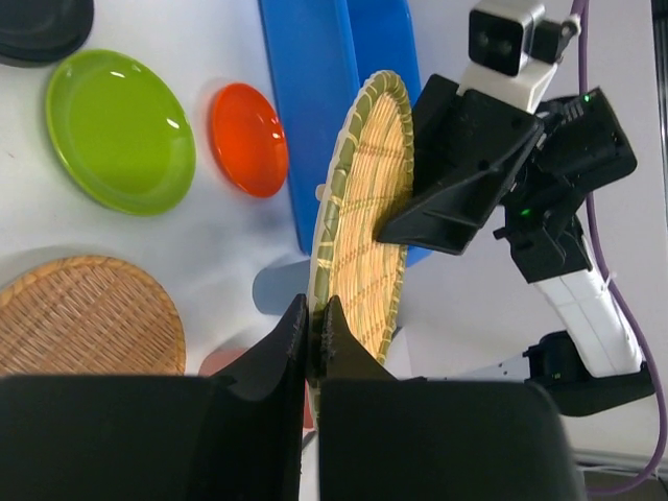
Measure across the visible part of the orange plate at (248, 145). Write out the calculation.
True span ≈ 14.3 cm
Edge pixels: (249, 86), (249, 192)
Span in pixels = 192 − 86 = 106 px
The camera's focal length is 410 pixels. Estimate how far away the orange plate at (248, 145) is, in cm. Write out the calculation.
Distance = focal length × true span / span in pixels = 410 × 14.3 / 106 = 55.3 cm
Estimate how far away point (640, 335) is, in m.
0.46
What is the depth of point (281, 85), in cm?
60.3
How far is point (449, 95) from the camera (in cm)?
27.8
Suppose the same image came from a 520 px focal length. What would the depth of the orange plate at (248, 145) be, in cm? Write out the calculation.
Distance = focal length × true span / span in pixels = 520 × 14.3 / 106 = 70.2 cm
